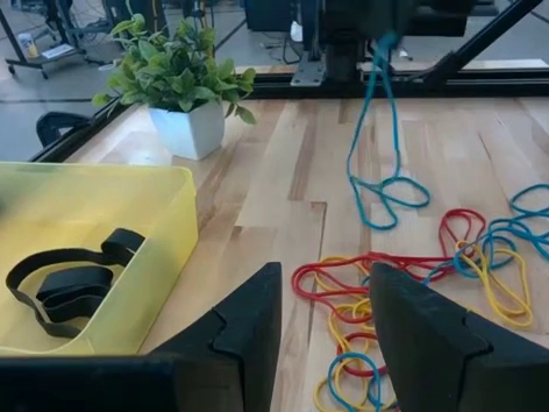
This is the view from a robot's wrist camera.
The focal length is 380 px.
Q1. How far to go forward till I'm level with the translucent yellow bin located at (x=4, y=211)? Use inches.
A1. 10.8 inches

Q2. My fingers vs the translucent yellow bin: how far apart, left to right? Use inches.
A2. left: 12.5 inches

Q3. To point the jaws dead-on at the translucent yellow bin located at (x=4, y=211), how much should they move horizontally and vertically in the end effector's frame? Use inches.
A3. left: 12.5 inches, down: 3.1 inches

